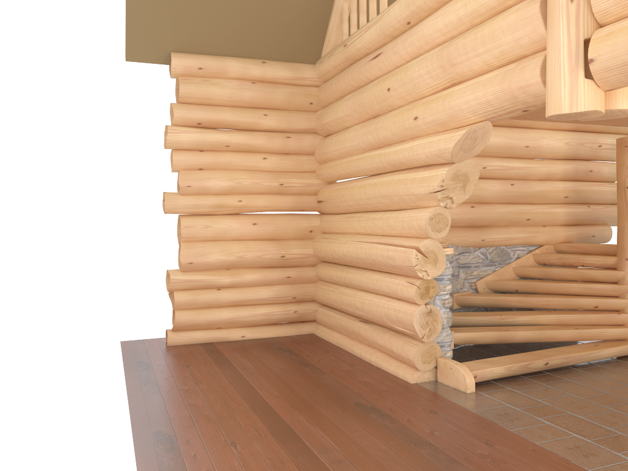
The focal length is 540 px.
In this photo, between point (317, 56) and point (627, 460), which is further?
point (317, 56)

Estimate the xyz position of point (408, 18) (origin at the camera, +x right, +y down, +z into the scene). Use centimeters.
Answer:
(109, -249, 625)

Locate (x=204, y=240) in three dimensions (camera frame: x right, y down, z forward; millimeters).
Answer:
(-1685, 71, 8371)

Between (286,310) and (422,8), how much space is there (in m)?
4.91

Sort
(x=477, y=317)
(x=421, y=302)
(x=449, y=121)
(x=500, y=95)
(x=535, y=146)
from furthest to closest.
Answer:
(x=535, y=146)
(x=477, y=317)
(x=421, y=302)
(x=449, y=121)
(x=500, y=95)

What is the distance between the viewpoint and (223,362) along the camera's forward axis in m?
7.14

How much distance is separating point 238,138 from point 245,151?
251 millimetres

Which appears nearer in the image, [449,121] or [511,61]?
[511,61]

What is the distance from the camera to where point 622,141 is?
727 cm

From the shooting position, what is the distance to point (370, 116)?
23.9 feet

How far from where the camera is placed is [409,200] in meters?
6.35

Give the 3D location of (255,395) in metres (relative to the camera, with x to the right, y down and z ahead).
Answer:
(-0.62, 1.70, 5.77)

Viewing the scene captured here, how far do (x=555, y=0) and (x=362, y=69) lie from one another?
3516 mm

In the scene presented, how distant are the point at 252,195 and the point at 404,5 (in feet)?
12.1

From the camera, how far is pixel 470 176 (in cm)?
581

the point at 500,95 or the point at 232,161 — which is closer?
the point at 500,95

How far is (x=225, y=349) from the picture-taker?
790 centimetres

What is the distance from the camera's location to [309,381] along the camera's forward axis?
6.23 meters

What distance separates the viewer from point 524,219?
808 cm

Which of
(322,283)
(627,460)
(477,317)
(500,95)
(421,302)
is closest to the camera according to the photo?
(627,460)

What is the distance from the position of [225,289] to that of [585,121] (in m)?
5.54

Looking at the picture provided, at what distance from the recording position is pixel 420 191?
19.9 ft

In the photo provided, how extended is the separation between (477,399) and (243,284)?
4179 millimetres
